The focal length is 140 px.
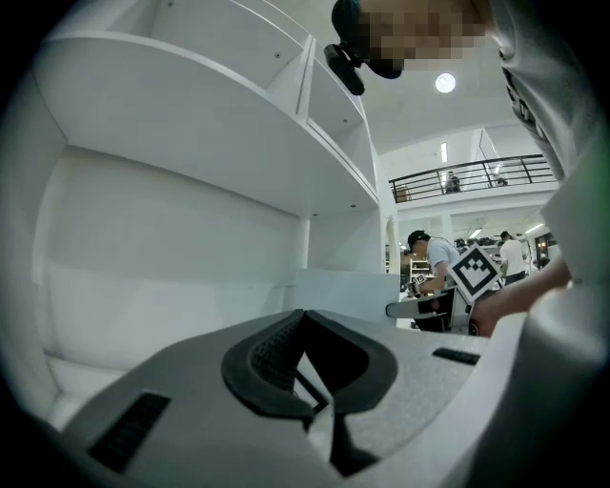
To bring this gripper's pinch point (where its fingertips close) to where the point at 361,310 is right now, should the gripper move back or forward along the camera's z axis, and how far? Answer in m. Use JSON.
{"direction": "forward", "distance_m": 0.145}

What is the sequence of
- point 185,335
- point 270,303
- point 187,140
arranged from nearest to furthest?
point 187,140, point 185,335, point 270,303

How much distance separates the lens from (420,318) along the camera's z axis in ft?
0.585

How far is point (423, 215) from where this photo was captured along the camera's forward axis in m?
2.822

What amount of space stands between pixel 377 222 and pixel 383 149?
169.91 inches

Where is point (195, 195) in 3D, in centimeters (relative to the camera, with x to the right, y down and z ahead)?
(-23.6, -10.2, 26.2)

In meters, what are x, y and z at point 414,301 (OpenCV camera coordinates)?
(0.170, 0.092, 0.183)

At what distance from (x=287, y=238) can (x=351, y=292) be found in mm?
250

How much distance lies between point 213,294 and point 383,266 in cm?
40.1

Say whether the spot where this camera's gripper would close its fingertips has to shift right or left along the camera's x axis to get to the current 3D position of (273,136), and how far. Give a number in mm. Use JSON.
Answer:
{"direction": "left", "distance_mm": 49}

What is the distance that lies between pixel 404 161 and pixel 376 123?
1.467 metres

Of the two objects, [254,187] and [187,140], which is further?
[254,187]

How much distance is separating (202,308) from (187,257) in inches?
4.52

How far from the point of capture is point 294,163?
21.3cm

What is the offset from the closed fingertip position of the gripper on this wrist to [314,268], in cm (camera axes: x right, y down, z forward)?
(2.2, 3.0, 34.6)

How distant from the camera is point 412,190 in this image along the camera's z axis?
3.411 meters

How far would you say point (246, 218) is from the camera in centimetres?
34.9

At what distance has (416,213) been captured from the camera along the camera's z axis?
9.684ft

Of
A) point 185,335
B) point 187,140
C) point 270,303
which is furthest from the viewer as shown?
point 270,303

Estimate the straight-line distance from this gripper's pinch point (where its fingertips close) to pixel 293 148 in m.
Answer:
0.199

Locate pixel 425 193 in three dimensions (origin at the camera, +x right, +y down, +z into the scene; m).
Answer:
(3.321, -1.335, 3.165)

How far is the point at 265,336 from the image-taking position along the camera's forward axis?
68mm

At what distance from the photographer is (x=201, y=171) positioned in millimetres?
224

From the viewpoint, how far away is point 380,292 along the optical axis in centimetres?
24.4

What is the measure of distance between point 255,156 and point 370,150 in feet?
1.098

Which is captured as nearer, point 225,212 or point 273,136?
point 273,136

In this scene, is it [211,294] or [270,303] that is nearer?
[211,294]
